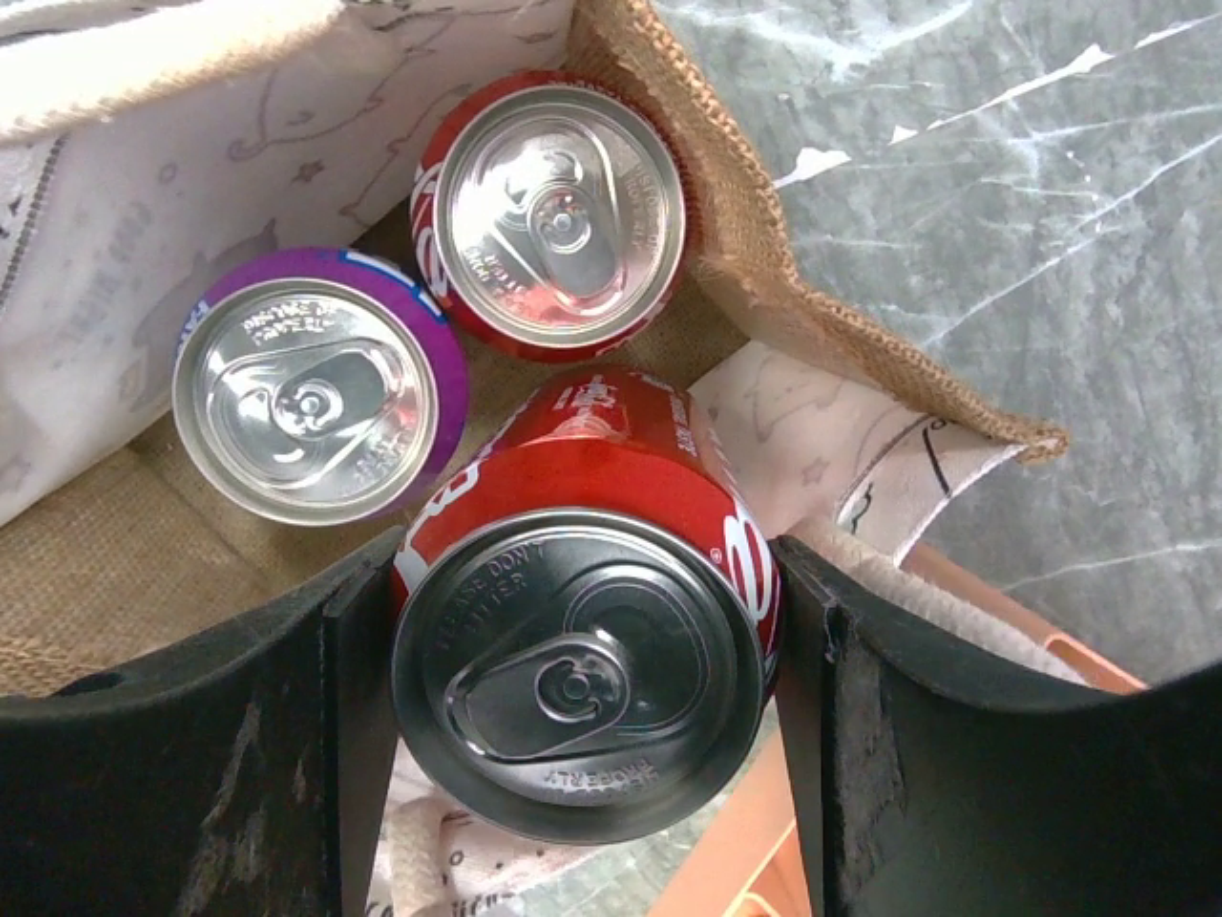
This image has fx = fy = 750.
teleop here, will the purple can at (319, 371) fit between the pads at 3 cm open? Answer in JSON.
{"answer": false}
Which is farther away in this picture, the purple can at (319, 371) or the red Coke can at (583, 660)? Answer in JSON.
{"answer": "purple can"}
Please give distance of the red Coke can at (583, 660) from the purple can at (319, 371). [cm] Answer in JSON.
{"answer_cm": 9.2}
